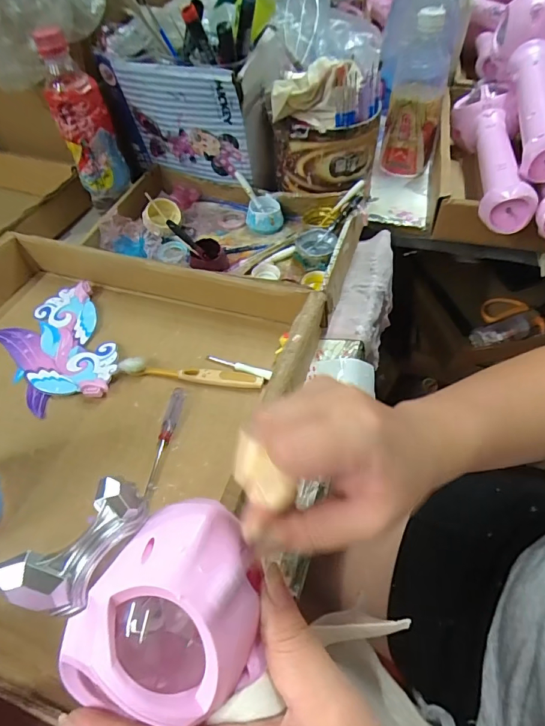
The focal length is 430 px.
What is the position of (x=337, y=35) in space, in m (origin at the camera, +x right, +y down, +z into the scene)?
(0.105, -0.530, 0.688)

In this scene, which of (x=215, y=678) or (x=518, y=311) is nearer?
(x=215, y=678)

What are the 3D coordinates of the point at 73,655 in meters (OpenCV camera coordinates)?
(-0.081, 0.118, 0.172)

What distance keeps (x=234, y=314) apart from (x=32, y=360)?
209 mm

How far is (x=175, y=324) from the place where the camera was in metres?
0.453

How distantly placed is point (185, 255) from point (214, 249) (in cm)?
3.8

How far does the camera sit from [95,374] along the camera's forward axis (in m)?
0.407

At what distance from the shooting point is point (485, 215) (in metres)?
0.429

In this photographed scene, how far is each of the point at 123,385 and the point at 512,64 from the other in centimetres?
63.3

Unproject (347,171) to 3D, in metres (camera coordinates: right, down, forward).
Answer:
(0.090, -0.231, 0.512)

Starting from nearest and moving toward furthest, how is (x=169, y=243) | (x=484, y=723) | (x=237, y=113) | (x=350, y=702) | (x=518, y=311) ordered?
(x=350, y=702), (x=484, y=723), (x=237, y=113), (x=169, y=243), (x=518, y=311)

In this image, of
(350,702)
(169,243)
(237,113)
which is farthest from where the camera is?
(169,243)

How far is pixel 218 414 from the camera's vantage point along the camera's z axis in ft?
1.251

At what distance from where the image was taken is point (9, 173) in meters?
0.615

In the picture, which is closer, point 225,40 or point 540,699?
point 540,699

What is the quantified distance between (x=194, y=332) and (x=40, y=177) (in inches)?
14.92

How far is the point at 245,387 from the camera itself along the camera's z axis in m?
0.395

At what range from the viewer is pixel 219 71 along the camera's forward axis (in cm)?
43.3

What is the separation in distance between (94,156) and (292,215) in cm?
24.8

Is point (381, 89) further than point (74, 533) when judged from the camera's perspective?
Yes

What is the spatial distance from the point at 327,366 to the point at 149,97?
36.9 centimetres

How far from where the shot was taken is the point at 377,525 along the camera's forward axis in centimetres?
18.6

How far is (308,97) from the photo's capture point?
466 mm
